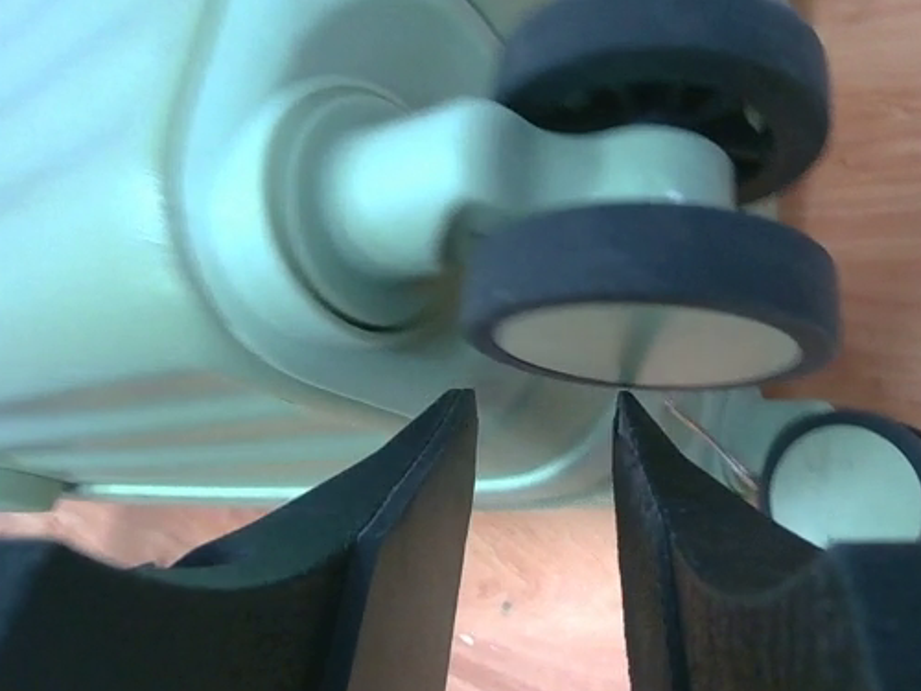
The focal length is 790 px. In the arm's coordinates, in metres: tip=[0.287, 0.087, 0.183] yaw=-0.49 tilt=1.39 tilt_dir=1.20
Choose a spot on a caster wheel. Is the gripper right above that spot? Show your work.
Caster wheel: at (623, 295)
Where the gripper would land: (826, 552)
Error right in the picture ≈ 0.042 m, after correcting for the viewing angle (in raw pixels, the point is left of the landing spot)
Error up in the picture ≈ -0.007 m, after correcting for the viewing angle (in raw pixels, the point is above the landing spot)
Picture right, in the arm's axes = (cos(yaw), sin(yaw)) = (cos(-0.49), sin(-0.49)) = (0.882, -0.471)
Picture up, in the arm's axes = (-sin(yaw), cos(yaw)) = (0.471, 0.882)
Move = error right · picture right + error up · picture up = 0.042 · (0.882, -0.471) + (-0.007) · (0.471, 0.882) = (0.034, -0.026) m
New position = tip + move = (0.287, 0.087) + (0.034, -0.026) = (0.321, 0.061) m
Distance to move = √(0.034² + (-0.026)²) = 0.043 m
Lined up (within 0.02 m)? 0.043 ≥ 0.02, so no
